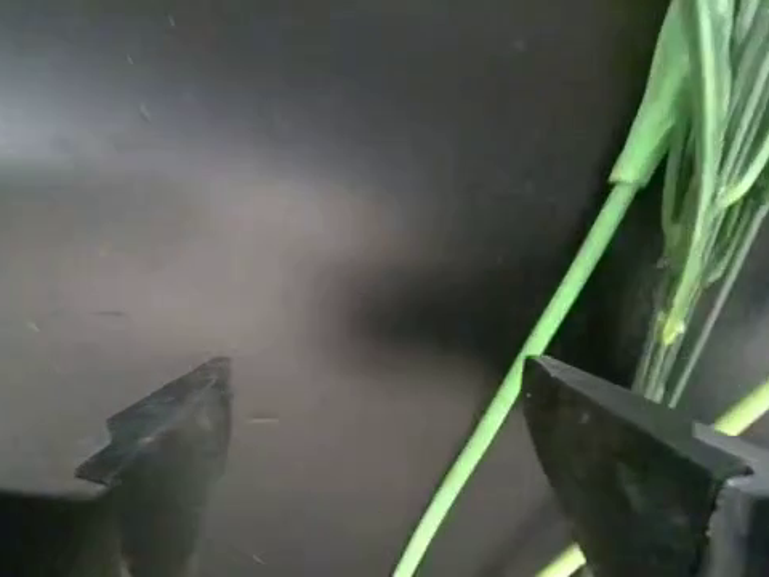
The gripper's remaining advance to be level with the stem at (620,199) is 1.9 centimetres.
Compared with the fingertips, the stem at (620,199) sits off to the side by 5.2 centimetres right.
